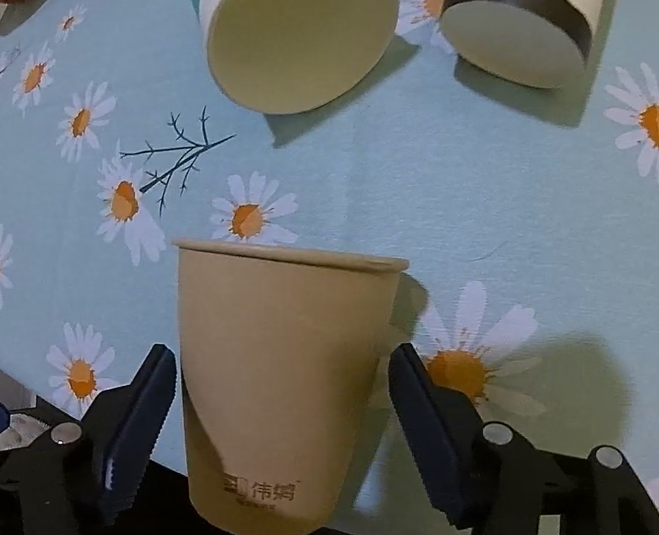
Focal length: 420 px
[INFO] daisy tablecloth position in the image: (519, 180)
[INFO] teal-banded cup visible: 1
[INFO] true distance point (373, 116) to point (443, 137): 0.03 metres
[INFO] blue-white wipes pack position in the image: no blue-white wipes pack in view
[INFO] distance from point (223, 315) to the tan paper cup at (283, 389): 0.02 metres
